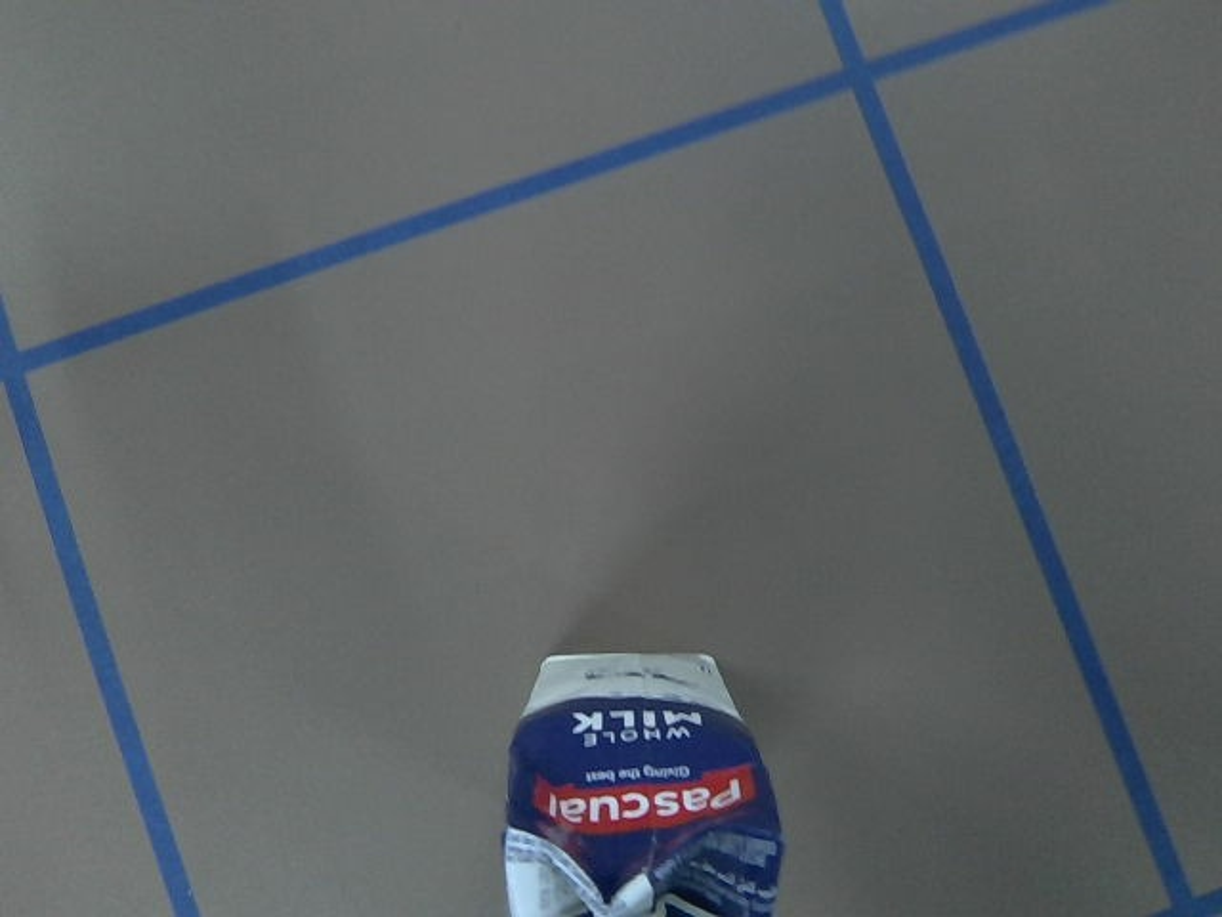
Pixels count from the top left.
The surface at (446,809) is 0.0 centimeters above the work surface.
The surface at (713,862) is 19.6 centimeters above the work surface.
